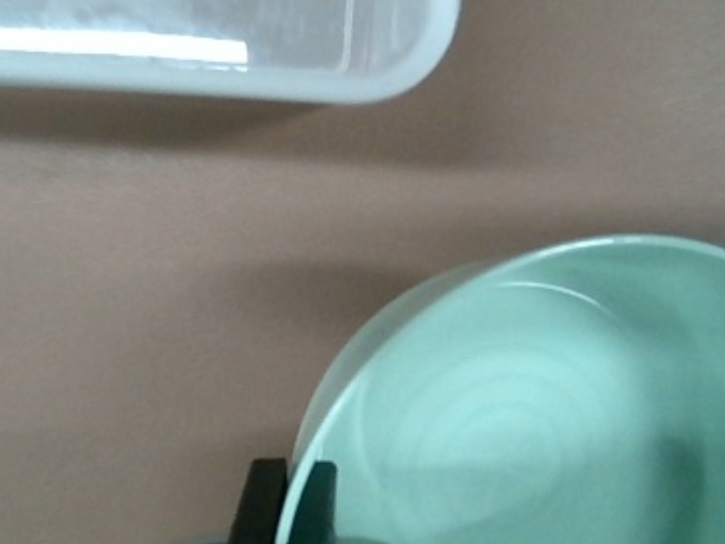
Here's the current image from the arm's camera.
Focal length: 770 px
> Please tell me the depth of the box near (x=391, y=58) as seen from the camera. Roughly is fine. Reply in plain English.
Approximately 5 in.
